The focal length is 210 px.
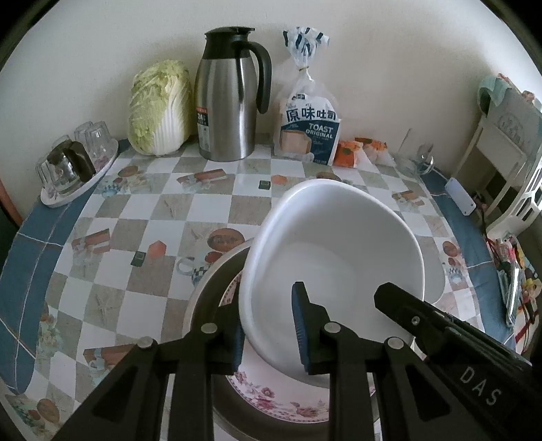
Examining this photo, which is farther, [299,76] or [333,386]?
[299,76]

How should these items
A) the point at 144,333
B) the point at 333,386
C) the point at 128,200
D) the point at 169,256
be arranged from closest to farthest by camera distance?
the point at 333,386, the point at 144,333, the point at 169,256, the point at 128,200

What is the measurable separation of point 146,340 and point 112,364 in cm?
21.6

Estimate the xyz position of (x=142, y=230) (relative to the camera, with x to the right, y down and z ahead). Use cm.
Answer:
(-20.4, 1.3, 29.1)

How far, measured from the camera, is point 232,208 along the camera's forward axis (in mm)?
337

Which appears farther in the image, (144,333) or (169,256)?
(169,256)

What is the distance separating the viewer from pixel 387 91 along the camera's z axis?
40.3cm

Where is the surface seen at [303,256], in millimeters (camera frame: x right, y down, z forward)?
(24, 27, 157)

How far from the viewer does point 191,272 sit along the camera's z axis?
0.848 feet

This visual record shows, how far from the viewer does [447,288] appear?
27.0 cm

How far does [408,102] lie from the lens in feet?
1.357

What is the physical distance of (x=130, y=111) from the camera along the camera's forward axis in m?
0.309

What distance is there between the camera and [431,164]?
0.396 metres

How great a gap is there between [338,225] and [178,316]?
0.682 ft

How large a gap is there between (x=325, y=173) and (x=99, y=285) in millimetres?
458

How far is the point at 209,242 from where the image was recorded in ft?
0.959

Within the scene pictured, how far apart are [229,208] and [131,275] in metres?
0.185

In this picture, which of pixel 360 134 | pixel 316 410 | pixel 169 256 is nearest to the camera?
pixel 316 410

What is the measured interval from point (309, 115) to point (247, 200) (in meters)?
0.200

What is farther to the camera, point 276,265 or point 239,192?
point 239,192

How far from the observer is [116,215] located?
30.5 cm

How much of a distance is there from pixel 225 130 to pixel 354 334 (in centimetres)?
39.7

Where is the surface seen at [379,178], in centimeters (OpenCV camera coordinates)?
(25.7, -10.3, 44.7)
